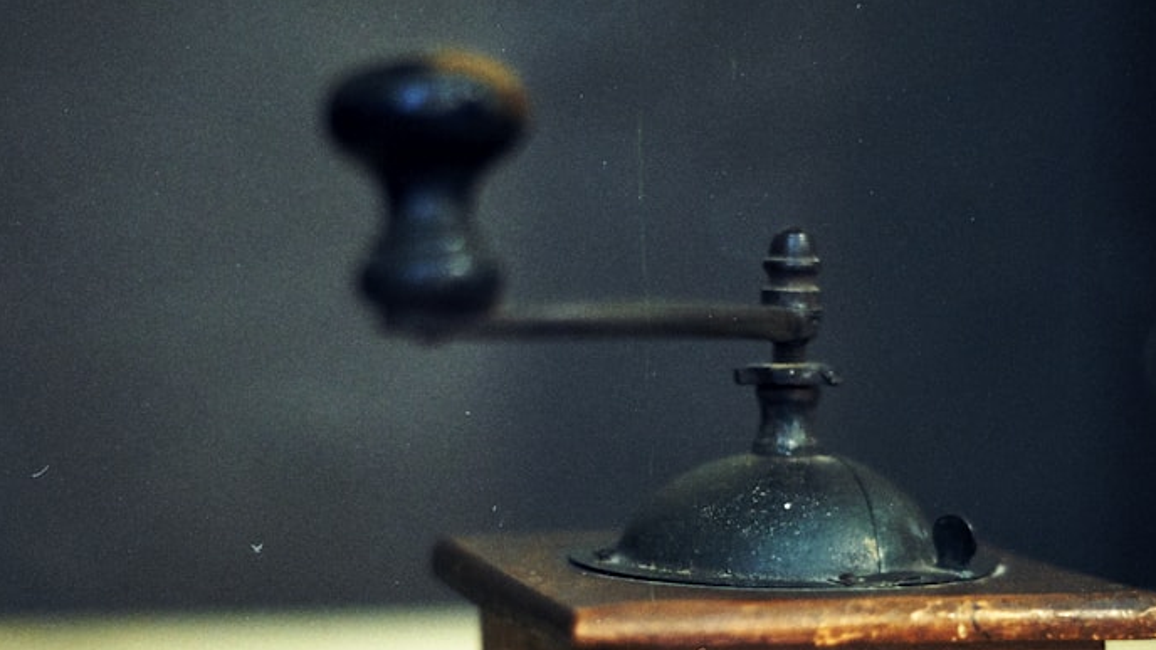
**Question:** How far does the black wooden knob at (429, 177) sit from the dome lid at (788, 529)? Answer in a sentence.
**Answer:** The distance is about 5.6 inches.

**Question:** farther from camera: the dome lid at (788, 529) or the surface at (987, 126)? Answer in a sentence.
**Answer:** My answer is the surface at (987, 126).

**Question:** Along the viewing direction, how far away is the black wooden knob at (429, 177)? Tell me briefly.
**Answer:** Maybe 27.4 inches.

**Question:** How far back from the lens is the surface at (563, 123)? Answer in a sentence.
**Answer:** Its depth is about 41.8 inches.

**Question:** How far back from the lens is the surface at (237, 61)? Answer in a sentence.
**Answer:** It's about 39.6 inches away.

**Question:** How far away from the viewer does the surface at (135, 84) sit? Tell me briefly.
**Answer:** Maybe 38.9 inches.

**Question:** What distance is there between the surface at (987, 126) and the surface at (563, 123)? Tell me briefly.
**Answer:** About 5.9 inches apart.

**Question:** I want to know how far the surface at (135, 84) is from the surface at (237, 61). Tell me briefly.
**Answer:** Roughly 1.3 inches in a straight line.

